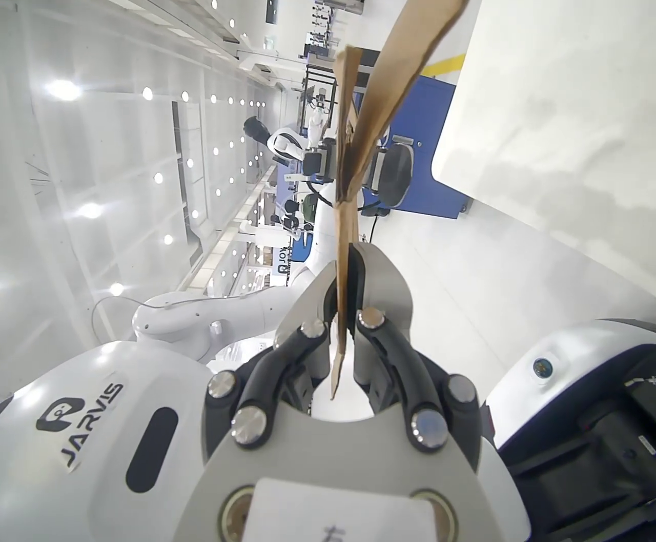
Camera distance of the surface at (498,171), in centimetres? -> approx. 40 cm
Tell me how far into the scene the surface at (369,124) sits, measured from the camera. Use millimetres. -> approx. 81 mm
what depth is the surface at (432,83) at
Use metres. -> approx. 1.04 m
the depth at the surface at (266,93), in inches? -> approx. 272 in
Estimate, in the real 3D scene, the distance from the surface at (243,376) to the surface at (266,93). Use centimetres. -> approx. 856 cm
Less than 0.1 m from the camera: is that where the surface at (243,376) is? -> yes
